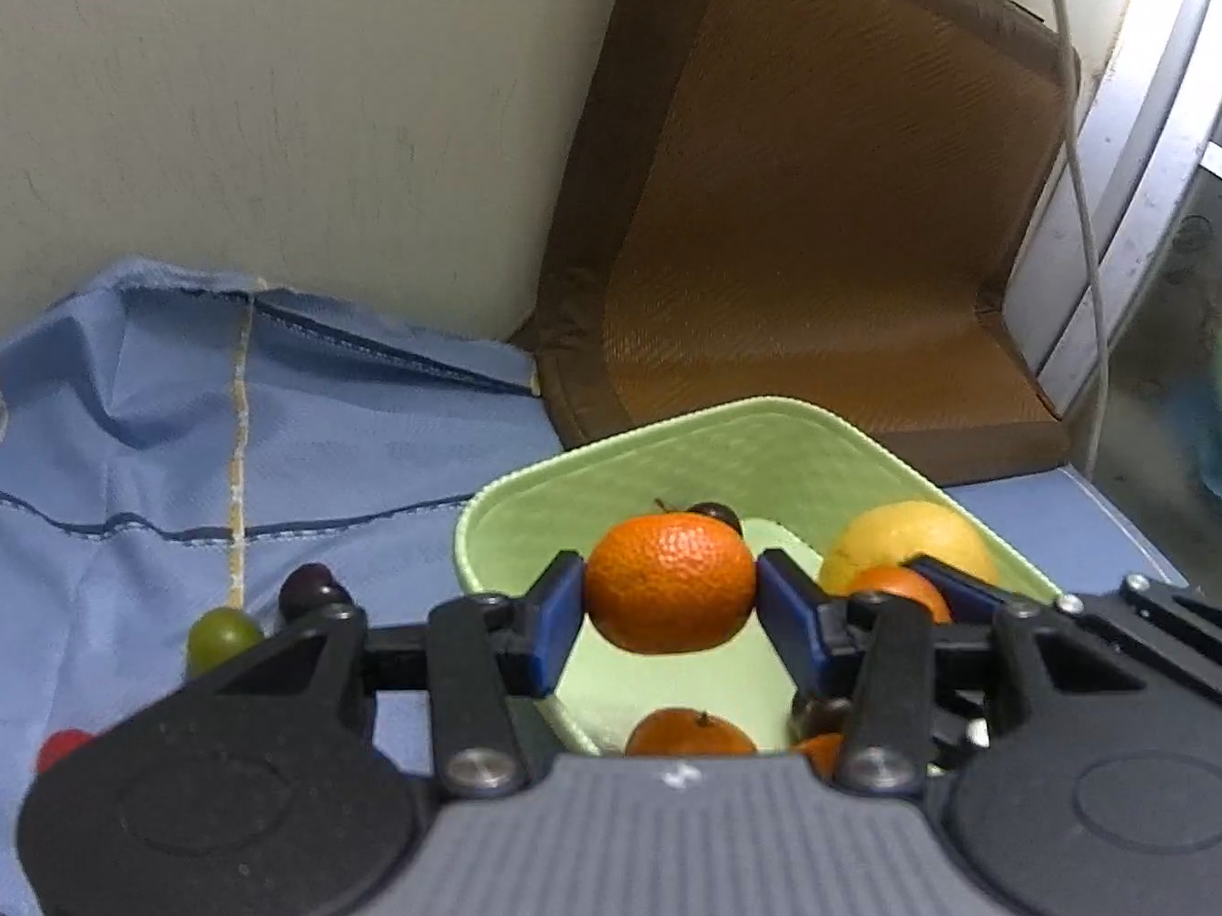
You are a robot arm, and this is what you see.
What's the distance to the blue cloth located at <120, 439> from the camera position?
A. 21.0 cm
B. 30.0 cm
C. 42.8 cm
A
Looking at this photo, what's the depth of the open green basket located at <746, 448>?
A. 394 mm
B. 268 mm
B
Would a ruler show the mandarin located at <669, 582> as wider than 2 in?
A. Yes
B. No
B
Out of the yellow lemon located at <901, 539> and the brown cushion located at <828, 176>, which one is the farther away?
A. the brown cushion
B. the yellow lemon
A
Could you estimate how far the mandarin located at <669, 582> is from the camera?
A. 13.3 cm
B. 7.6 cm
A
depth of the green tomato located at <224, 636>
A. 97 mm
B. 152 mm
B
